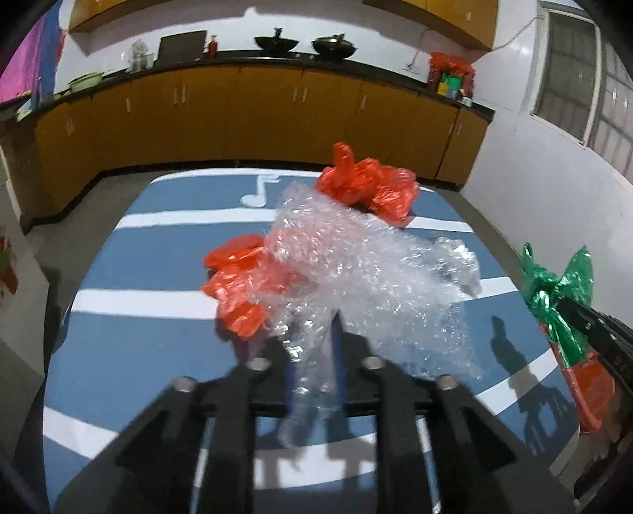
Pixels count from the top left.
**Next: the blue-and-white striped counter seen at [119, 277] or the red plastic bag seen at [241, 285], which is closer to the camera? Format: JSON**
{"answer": "red plastic bag"}

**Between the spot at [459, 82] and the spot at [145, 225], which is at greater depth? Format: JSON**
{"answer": "spot at [459, 82]"}

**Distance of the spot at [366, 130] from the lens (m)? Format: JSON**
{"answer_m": 1.447}

